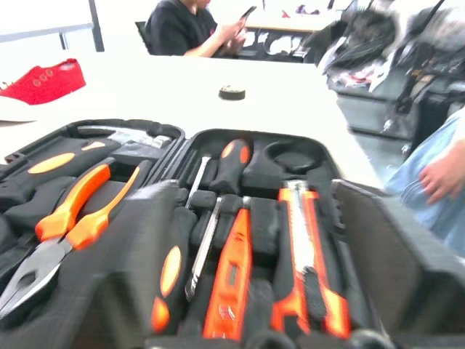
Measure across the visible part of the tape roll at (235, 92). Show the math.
Actual size ≈ 4.2 cm
Edges: (219, 92), (245, 92)
Apparent size = 245 − 219 = 26 px
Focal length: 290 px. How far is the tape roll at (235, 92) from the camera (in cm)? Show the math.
Depth = focal length × actual size / apparent size = 290 × 4.2 / 26 = 46.8 cm
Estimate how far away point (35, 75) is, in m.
0.39
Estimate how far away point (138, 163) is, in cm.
25.6
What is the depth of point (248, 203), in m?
0.22
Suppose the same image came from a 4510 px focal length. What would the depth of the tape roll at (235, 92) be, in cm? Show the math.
Depth = focal length × actual size / apparent size = 4510 × 4.2 / 26 = 728.5 cm
